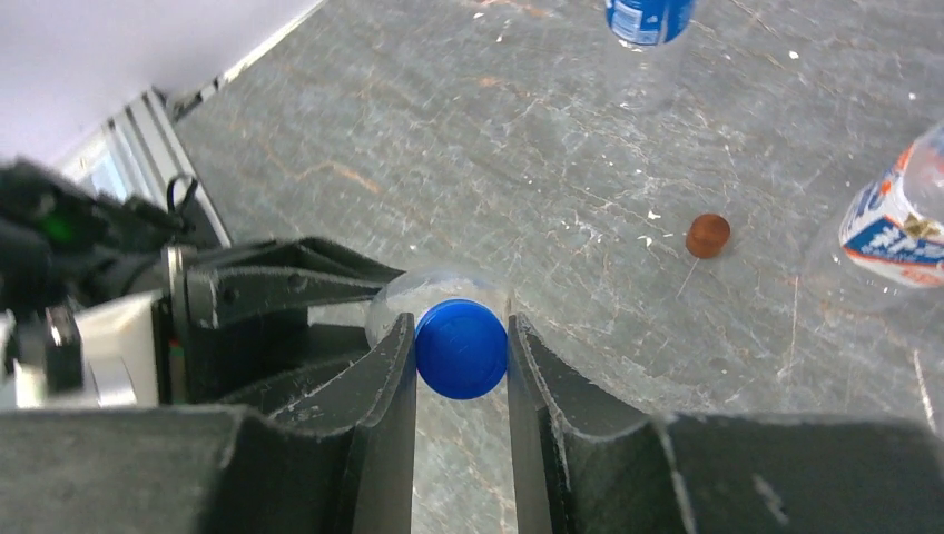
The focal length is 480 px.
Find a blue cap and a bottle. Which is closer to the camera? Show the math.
Blue cap: pixel (460, 330), depth ≈ 14.0 cm
Bottle: pixel (873, 264), depth ≈ 29.3 cm
Depths: 14.0 < 29.3
Answer: blue cap
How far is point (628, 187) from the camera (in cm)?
44.0
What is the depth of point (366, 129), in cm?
54.0
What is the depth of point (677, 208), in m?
0.423
